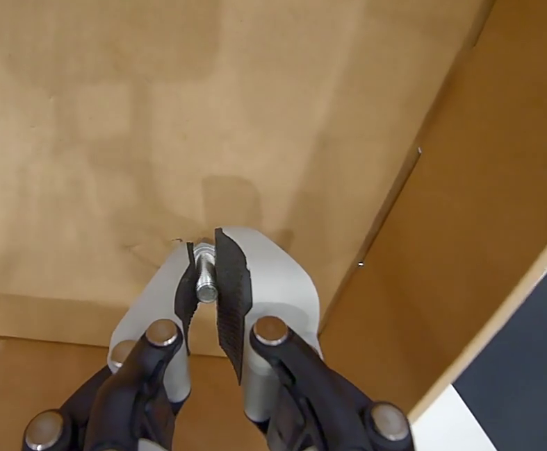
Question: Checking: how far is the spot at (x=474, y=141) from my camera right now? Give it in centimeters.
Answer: Somewhere near 11.9 centimeters.

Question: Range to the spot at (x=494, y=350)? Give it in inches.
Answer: It's about 32.0 inches away.

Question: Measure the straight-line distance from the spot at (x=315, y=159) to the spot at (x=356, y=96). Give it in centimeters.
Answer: ~2.7 centimeters

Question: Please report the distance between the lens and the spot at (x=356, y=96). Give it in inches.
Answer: That's 5.1 inches.

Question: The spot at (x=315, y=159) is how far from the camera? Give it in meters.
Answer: 0.137 meters.

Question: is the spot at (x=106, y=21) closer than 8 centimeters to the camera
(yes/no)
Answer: No

